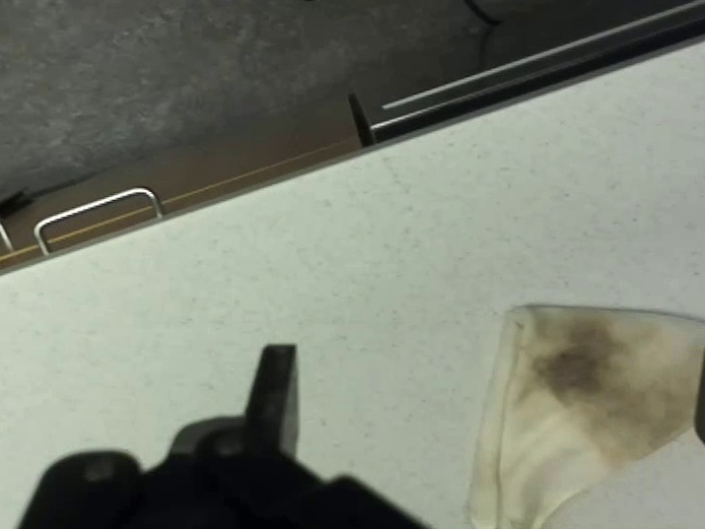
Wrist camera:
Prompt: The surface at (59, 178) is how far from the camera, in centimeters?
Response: roughly 143 centimeters

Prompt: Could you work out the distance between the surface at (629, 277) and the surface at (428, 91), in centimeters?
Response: roughly 24 centimeters

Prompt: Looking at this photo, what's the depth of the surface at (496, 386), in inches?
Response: roughly 21 inches

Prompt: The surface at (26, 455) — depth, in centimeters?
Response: roughly 56 centimeters

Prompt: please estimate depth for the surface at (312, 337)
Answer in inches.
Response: roughly 21 inches

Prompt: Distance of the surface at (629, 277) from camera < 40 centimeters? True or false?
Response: false

